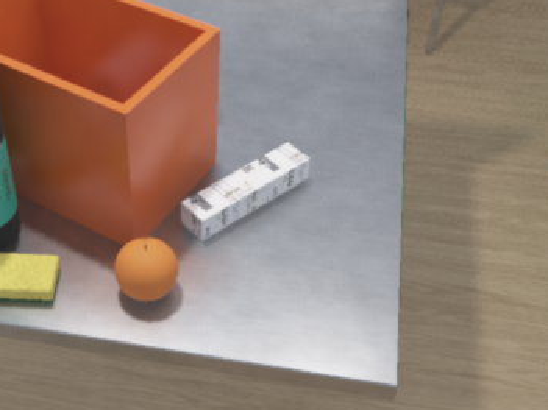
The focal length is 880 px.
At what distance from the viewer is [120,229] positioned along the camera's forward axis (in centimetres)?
109.4

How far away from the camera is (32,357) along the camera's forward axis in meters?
2.001

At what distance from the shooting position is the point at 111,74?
1.213m

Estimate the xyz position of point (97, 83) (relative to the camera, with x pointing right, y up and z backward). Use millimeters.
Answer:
(-252, 174, -1240)

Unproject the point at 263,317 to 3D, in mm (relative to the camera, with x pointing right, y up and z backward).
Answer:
(-14, -133, -1045)

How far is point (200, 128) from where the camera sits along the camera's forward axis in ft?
3.756

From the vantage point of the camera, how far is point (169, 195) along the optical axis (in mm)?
1138

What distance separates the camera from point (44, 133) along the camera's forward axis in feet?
3.446

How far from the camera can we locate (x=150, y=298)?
1.021m

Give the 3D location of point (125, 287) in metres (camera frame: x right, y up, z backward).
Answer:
(-0.173, -0.097, -1.014)

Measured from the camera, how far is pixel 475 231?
94.74 inches

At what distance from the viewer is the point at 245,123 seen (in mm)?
1303
